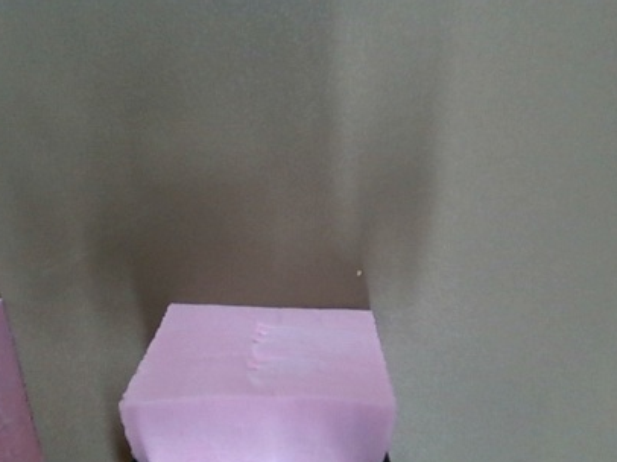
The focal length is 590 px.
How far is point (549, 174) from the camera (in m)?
0.177
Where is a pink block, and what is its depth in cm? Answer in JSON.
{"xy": [259, 409], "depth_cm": 13.4}
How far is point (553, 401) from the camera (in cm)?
19.9
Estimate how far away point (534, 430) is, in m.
0.202
